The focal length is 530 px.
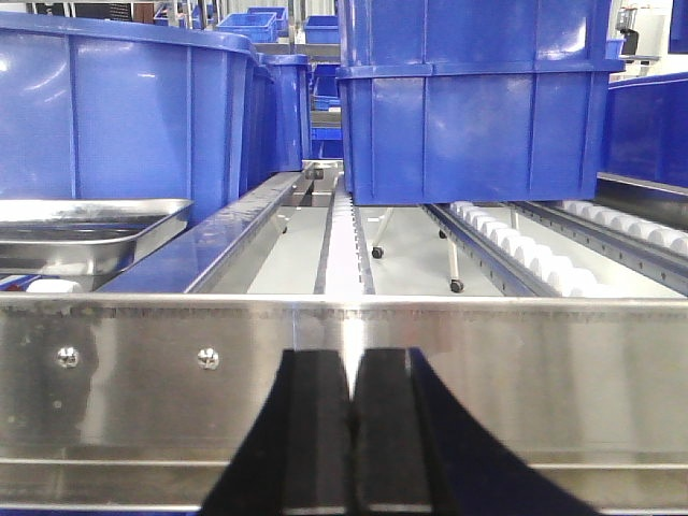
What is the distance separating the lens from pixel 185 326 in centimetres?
21.8

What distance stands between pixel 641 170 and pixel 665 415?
67.6cm

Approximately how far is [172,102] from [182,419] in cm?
33.3

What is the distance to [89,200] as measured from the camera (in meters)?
0.464

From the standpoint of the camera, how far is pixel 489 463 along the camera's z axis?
7.5 cm

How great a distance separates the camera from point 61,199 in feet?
1.538

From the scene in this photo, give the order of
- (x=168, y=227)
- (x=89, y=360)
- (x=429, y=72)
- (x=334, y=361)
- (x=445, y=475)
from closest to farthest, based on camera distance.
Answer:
(x=445, y=475), (x=334, y=361), (x=89, y=360), (x=168, y=227), (x=429, y=72)

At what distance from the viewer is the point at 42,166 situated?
1.545 ft

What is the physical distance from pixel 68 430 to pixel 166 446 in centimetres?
4.0

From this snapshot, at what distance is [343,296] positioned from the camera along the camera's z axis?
22.4cm

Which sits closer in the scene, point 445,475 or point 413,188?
point 445,475

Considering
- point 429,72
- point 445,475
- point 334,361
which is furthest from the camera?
point 429,72

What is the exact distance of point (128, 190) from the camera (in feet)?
1.584

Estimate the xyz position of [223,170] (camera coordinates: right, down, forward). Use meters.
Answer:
(-0.113, -0.066, 0.505)

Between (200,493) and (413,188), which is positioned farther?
(413,188)

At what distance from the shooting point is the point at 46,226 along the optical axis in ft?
1.453

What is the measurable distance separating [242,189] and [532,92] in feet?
1.247

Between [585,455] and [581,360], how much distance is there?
0.042 m

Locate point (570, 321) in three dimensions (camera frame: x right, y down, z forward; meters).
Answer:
(0.093, 0.033, 0.218)

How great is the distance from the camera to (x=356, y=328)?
223mm

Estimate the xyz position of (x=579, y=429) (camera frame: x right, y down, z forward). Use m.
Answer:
(0.099, 0.079, 0.224)

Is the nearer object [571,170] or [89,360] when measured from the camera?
[89,360]

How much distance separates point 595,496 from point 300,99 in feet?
2.342
